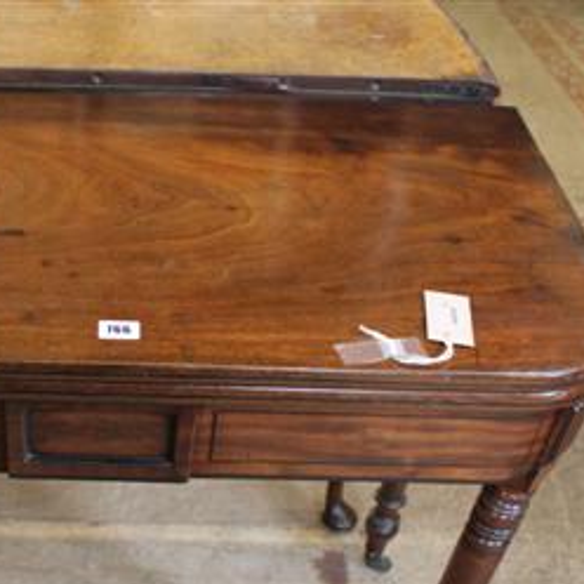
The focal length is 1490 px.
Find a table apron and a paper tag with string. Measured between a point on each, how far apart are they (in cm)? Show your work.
Table apron: at (111, 436), depth ~ 141.7 cm
Paper tag with string: at (410, 347), depth ~ 133.5 cm
Gap across the image ~ 27.8 cm
Depth gap = 141.7 - 133.5 = 8.2 cm
Straight-line distance = sqrt(gap across the image**2 + depth gap**2) = sqrt(27.8**2 + 8.2**2) = 29.0 cm
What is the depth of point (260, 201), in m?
1.502
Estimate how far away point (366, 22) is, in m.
1.787
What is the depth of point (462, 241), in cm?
145.6
